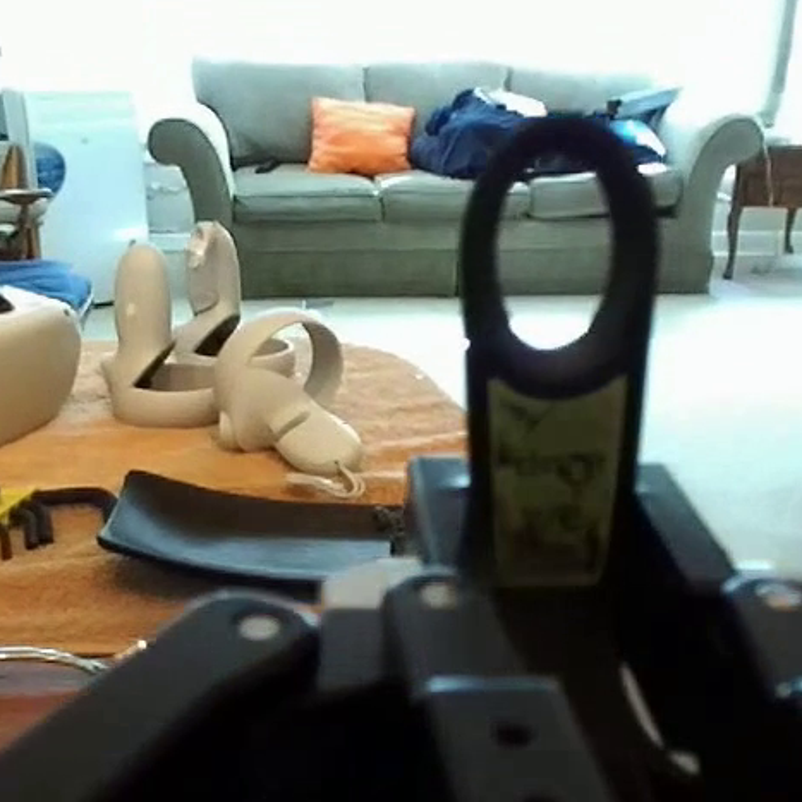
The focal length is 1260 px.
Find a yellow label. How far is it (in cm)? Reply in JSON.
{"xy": [557, 435], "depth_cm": 14.7}
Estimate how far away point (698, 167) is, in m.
4.684
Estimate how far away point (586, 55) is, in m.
4.838
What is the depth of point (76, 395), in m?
0.944
